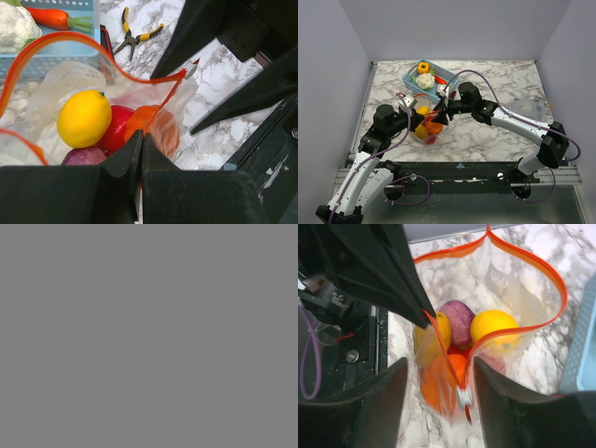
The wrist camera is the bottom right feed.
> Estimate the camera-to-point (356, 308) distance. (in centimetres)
39.7
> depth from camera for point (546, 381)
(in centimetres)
34.8
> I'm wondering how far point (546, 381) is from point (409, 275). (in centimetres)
33.1
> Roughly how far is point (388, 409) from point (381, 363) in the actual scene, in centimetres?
33.0
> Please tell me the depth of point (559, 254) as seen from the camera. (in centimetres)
45.7
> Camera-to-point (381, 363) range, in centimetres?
40.5
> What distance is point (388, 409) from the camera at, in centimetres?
9.7
